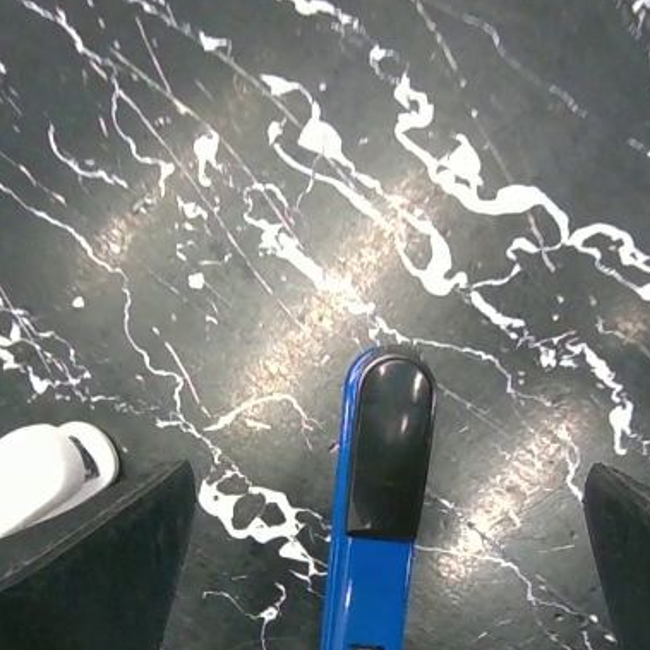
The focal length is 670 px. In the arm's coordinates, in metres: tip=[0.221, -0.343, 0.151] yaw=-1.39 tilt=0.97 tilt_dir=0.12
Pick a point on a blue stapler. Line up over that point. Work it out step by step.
Blue stapler: at (388, 385)
Spot straight below the gripper: (370, 472)
Gap right in the image ≈ 0.005 m
Gap up in the image ≈ 0.030 m
Image right, in the arm's axes = (cos(yaw), sin(yaw)) = (cos(-1.39), sin(-1.39)) = (0.180, -0.984)
Image up, in the arm's axes = (-sin(yaw), cos(yaw)) = (0.984, 0.180)
Move = gap right × image right + gap up × image up = 0.005 × (0.180, -0.984) + 0.030 × (0.984, 0.180) = (0.030, 0.000) m
Goal = tip + move = (0.221, -0.343) + (0.030, 0.000) = (0.251, -0.343) m
Length of the move = √(0.030² + 0.000²) = 0.030 m
Lined up before moving (within 0.02 m)? 0.030 ≥ 0.02, so no
